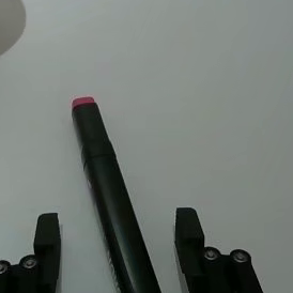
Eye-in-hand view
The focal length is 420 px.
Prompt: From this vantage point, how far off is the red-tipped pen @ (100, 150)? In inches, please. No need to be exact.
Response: Close to 8 in.

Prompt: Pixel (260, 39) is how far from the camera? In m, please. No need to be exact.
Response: It's about 0.27 m away.

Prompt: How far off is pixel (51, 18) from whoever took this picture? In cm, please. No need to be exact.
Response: The camera is 25 cm from pixel (51, 18).

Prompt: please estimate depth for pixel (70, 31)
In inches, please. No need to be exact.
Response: Depth: 10 in.

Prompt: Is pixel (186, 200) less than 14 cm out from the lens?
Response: no

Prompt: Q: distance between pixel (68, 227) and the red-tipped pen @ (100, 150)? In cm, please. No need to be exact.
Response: Looks like 4 cm.

